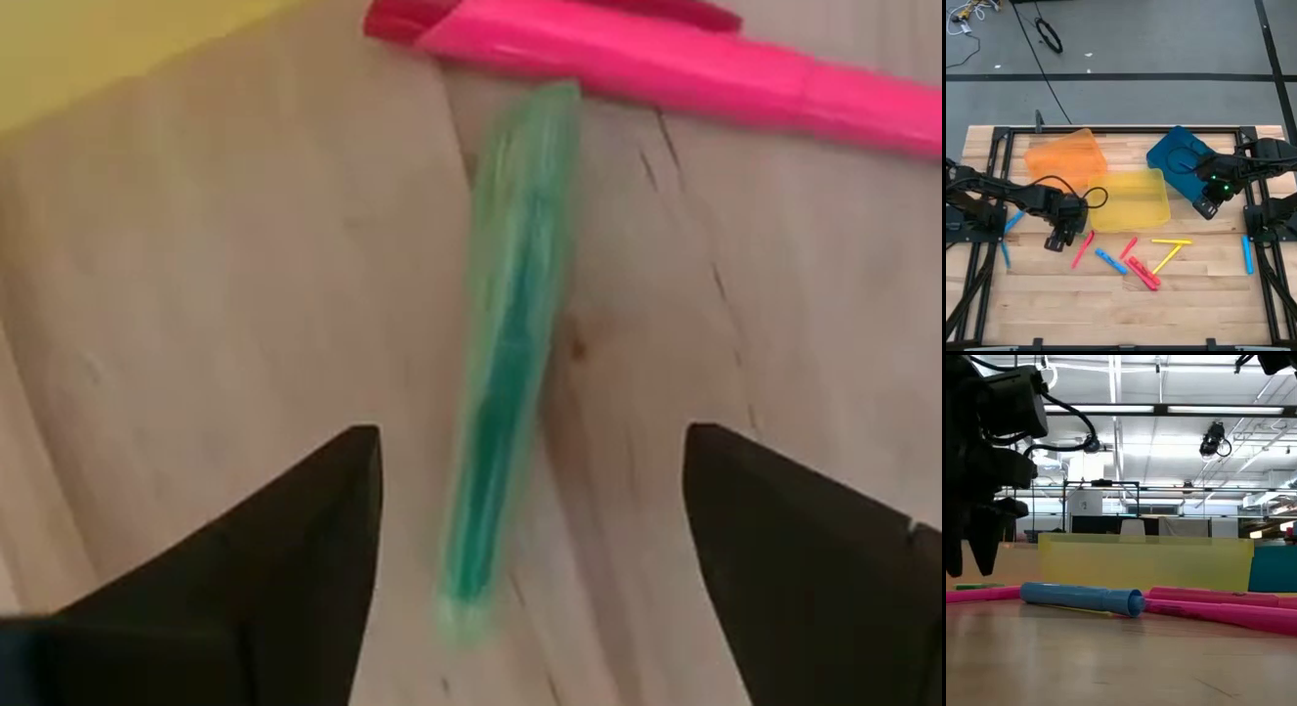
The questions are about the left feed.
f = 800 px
The distance from the camera to the pink marker located at column 805, row 89 comes out to 11 cm.
The green marker located at column 506, row 346 is located 2 cm from the end effector's fingertips.
Depth aside, aligning with the pink marker located at column 805, row 89 needs a move of 4 cm right and 5 cm up.
